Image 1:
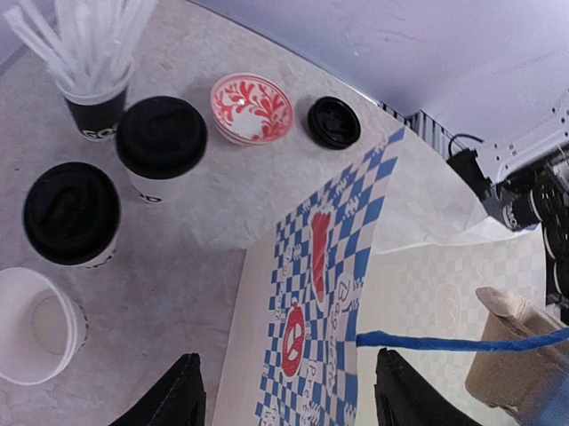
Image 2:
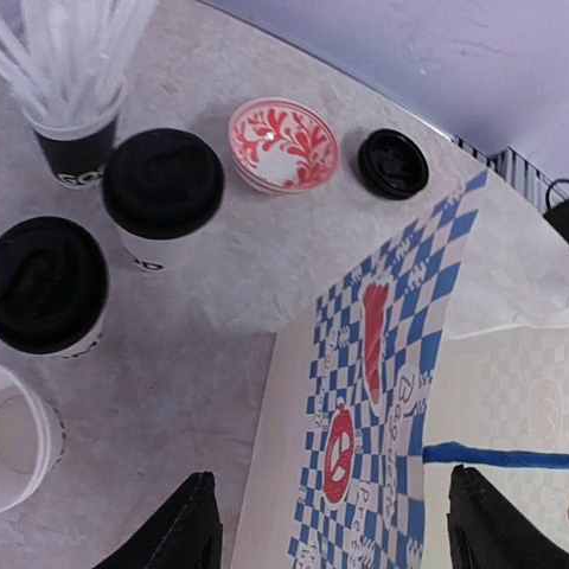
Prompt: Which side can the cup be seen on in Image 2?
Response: left

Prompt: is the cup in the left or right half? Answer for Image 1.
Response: left

